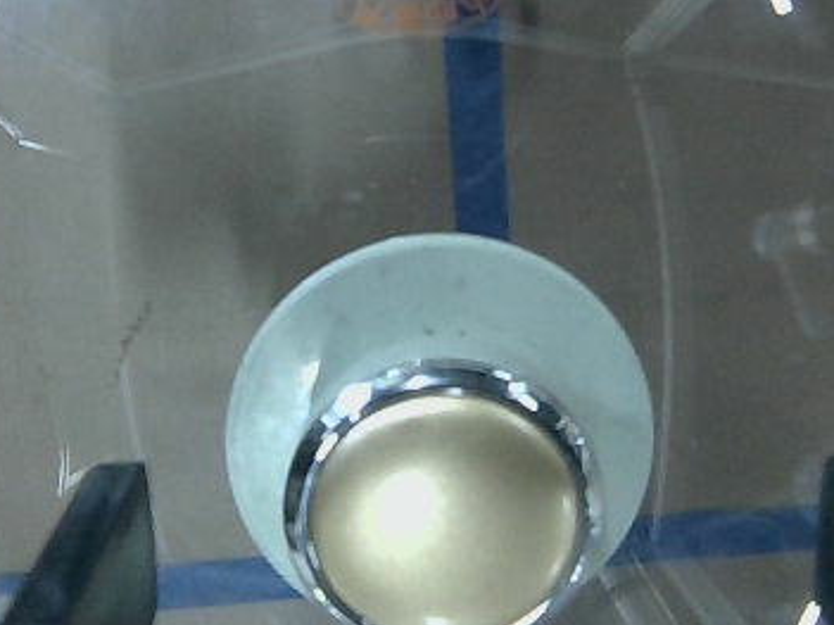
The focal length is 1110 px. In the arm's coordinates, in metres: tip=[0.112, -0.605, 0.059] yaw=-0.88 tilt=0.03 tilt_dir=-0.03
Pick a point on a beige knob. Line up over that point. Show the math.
Beige knob: pixel (445, 500)
Spot straight below the gripper: (483, 491)
Error right in the image ≈ -0.006 m
Error up in the image ≈ 0.004 m
Image right, in the arm's axes = (cos(yaw), sin(yaw)) = (cos(-0.88), sin(-0.88)) = (0.637, -0.771)
Image up, in the arm's axes = (-sin(yaw), cos(yaw)) = (0.771, 0.637)
Move = error right × image right + error up × image up = -0.006 × (0.637, -0.771) + 0.004 × (0.771, 0.637) = (-0.001, 0.007) m
New position = tip + move = (0.112, -0.605) + (-0.001, 0.007) = (0.111, -0.598) m
Length of the move = √((-0.001)² + 0.007²) = 0.007 m
Lined up before moving (within 0.02 m)? 0.007 < 0.02, so yes
